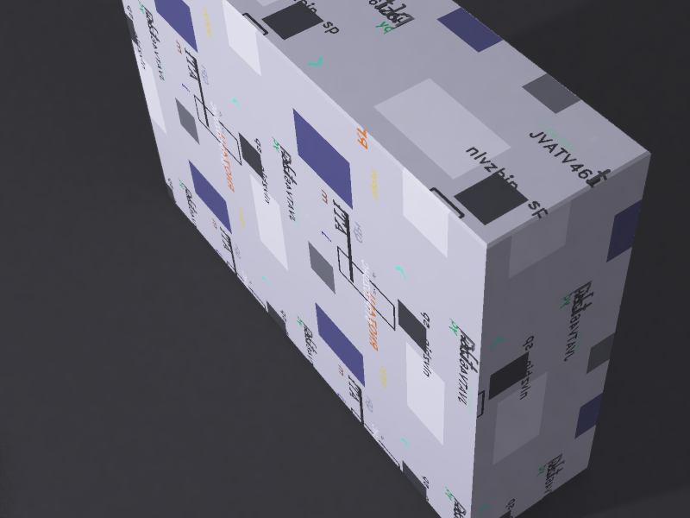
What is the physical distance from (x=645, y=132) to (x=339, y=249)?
8.79 inches

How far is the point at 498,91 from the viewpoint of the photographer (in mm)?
321

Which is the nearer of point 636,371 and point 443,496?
point 443,496

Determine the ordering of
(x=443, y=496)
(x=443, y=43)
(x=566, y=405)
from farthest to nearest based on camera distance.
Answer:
(x=443, y=496) → (x=566, y=405) → (x=443, y=43)

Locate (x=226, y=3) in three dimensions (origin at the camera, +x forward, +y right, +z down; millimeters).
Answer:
(354, -36, -78)

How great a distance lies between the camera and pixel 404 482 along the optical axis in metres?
0.423

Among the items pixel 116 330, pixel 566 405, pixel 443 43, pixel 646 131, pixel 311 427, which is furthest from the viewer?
pixel 646 131

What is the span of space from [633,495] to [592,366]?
0.074 metres

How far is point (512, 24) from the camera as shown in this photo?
59.2 cm

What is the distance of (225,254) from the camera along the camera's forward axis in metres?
0.490

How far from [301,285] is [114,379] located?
9.3cm

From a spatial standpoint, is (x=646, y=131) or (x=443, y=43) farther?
(x=646, y=131)

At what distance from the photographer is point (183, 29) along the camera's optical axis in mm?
399

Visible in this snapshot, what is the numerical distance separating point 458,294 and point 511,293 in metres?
0.014

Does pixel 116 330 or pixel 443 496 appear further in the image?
pixel 116 330

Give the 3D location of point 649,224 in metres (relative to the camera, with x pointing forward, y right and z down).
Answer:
(0.498, 0.131, -0.015)

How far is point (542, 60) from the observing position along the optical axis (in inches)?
22.54

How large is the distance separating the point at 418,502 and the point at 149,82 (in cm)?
19.5

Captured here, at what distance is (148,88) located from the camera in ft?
1.540

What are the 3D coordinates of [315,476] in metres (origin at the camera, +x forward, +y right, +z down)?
(0.426, -0.011, 0.080)

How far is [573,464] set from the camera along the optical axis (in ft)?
1.350

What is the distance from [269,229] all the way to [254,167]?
0.094 ft

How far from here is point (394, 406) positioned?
1.304 ft
